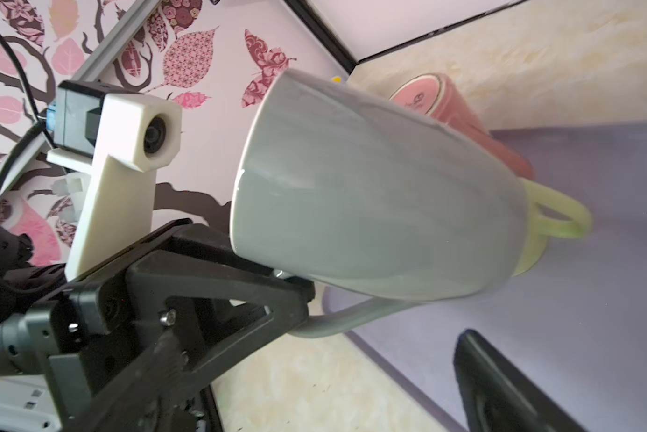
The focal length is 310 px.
Find the offset of the pink mug from the fingertip point, expressed in the gripper frame. Roughly is fine.
Right 11 centimetres / up 1 centimetre / forward 25 centimetres
